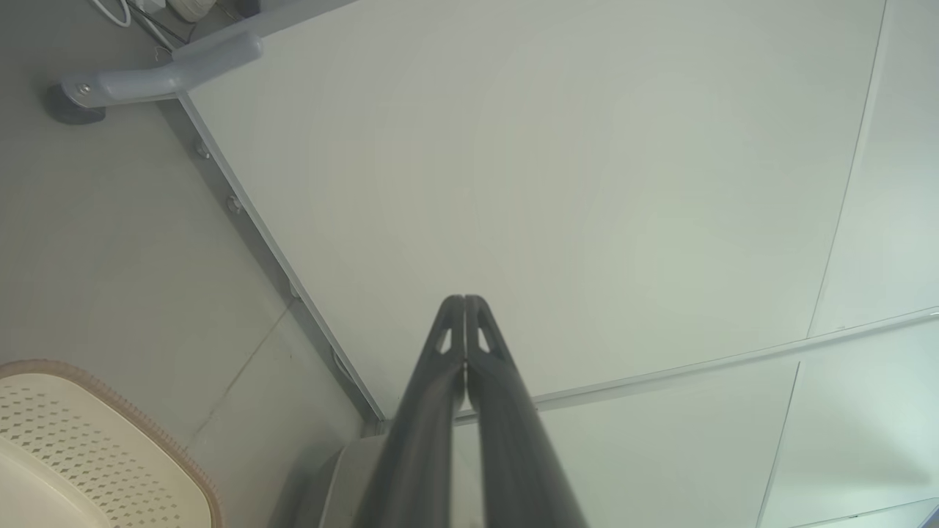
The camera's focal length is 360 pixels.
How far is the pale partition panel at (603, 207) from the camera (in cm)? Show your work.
Real size: about 109.0 cm
Opposite edges: (255, 207), (840, 207)
Size in the image = 840 - 255 = 585 px
Distance from the camera = focal length * real size / size in the image = 360 * 109.0 / 585 = 67.1 cm
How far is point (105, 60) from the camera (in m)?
0.527
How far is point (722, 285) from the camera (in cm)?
72.7
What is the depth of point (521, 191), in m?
0.650
